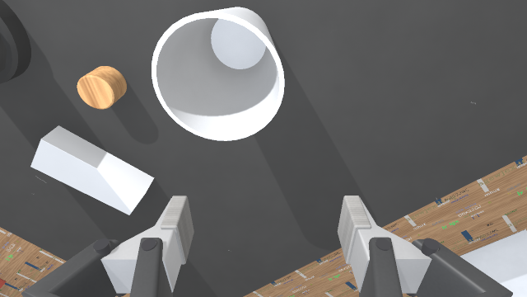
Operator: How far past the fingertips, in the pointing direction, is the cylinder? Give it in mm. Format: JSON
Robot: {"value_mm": 168}
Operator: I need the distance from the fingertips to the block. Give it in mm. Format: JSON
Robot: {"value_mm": 277}
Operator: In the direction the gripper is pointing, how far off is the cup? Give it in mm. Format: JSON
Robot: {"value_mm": 167}
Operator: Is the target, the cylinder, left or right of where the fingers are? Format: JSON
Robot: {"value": "left"}
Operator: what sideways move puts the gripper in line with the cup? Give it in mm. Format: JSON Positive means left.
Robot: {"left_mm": 41}
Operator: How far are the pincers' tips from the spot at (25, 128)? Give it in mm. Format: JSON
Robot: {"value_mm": 347}
